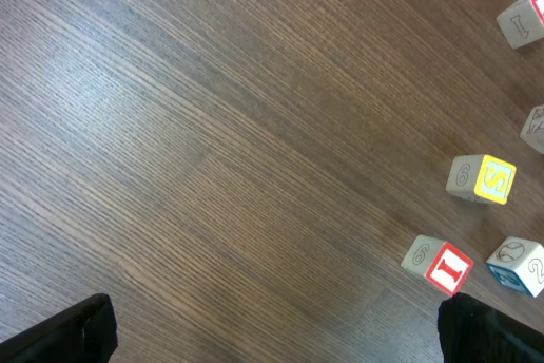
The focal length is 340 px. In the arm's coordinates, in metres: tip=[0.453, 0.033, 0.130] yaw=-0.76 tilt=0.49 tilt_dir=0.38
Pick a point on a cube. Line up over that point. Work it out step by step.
Cube: at (520, 263)
Where the gripper would land: (236, 237)
Error right in the image ≈ 0.208 m
Error up in the image ≈ -0.019 m
Image right, in the arm's axes = (cos(yaw), sin(yaw)) = (cos(-0.76), sin(-0.76)) = (0.725, -0.689)
Image up, in the arm's axes = (-sin(yaw), cos(yaw)) = (0.689, 0.725)
Move = error right * image right + error up * image up = 0.208 * (0.725, -0.689) + (-0.019) * (0.689, 0.725) = (0.138, -0.157) m
New position = tip + move = (0.453, 0.033) + (0.138, -0.157) = (0.591, -0.124) m
Length of the move = sqrt(0.138^2 + (-0.157)^2) = 0.209 m
Lined up before moving (within 0.02 m)? 0.209 >= 0.02, so no
